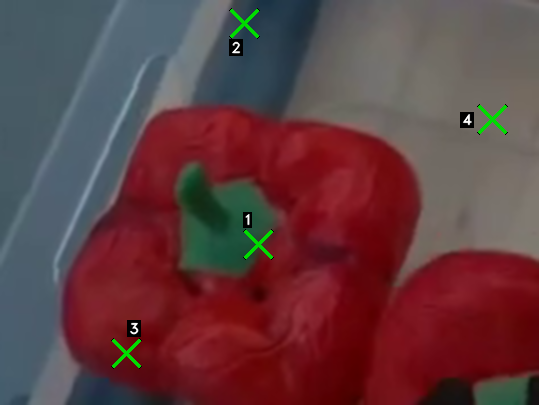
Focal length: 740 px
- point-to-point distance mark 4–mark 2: 6.7 centimetres.
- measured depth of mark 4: 19.4 centimetres.
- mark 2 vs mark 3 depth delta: 6.0 centimetres.
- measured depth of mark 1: 12.6 centimetres.
